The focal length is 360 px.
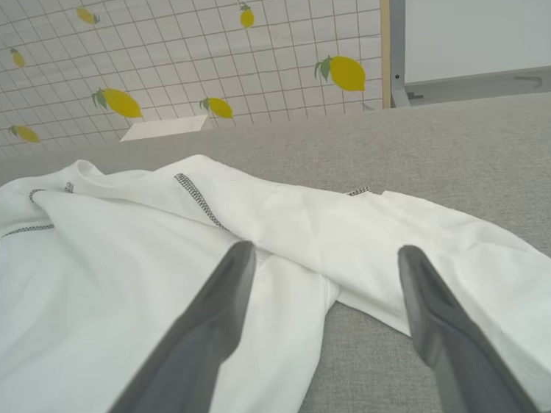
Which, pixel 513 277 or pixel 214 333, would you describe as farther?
pixel 513 277

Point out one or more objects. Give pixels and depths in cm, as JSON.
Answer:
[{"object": "garment", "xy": [151, 295], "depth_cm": 25.4}]

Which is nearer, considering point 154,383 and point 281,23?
point 154,383

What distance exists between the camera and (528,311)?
0.171 m

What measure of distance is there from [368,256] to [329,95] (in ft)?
2.467

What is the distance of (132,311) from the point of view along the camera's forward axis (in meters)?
0.247

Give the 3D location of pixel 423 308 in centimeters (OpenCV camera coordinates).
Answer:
(3.4, 2.4, 8.0)

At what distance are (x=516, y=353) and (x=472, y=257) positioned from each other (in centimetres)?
6.0

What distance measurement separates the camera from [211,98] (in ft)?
3.158

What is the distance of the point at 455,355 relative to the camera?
69 mm

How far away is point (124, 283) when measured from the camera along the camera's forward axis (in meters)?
0.265

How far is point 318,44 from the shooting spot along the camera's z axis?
0.831m

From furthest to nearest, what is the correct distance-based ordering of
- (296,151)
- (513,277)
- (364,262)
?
(296,151) > (364,262) > (513,277)

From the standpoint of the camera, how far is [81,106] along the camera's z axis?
103.1 cm

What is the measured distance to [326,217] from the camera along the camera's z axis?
257 mm

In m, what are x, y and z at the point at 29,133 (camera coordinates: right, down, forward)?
(-0.709, -0.211, 1.120)

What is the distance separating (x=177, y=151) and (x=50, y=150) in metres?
0.922
